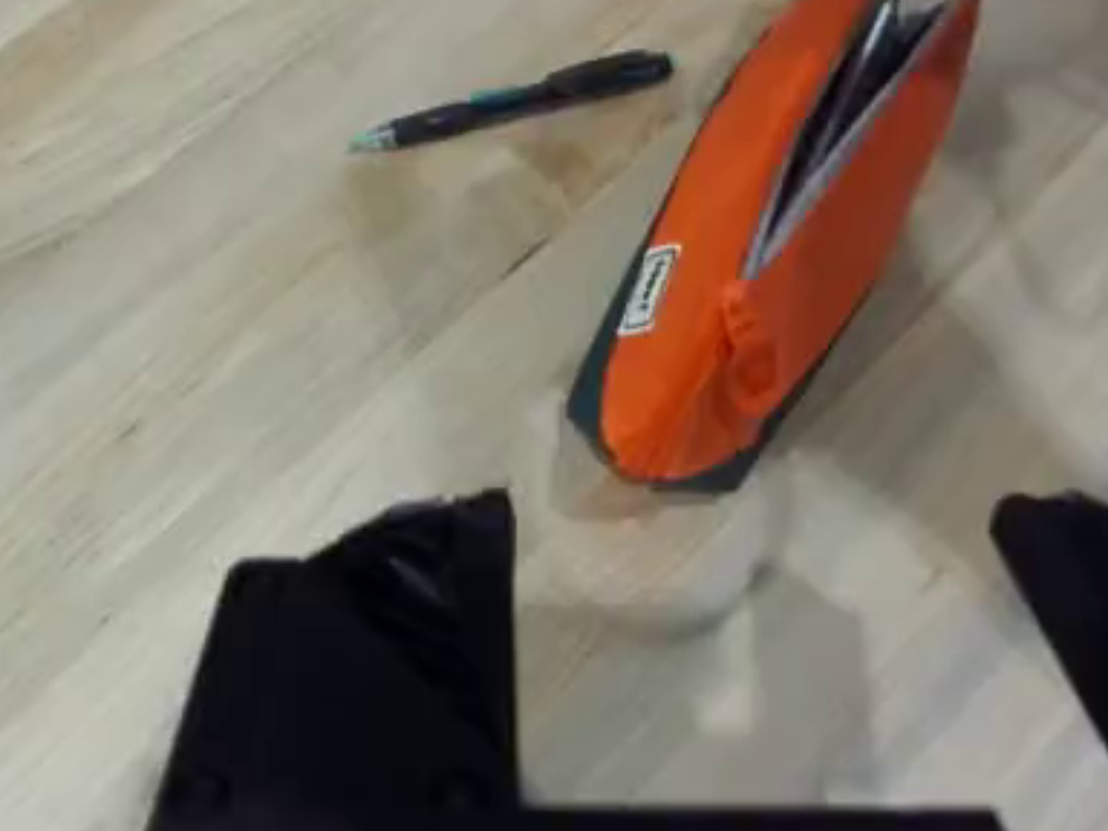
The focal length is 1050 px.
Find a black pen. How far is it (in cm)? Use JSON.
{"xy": [627, 70], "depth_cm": 46.5}
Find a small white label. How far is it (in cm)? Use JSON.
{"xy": [659, 258], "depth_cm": 39.7}
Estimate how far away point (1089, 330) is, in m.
0.452
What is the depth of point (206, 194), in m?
0.445
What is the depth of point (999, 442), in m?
0.436
